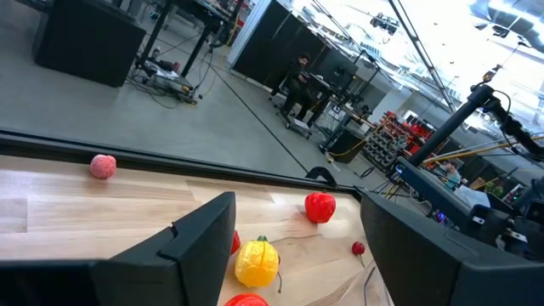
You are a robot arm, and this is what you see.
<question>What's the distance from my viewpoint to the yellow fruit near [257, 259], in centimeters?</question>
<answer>28.2 centimeters</answer>
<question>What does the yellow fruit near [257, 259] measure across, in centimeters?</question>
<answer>4.5 centimeters</answer>
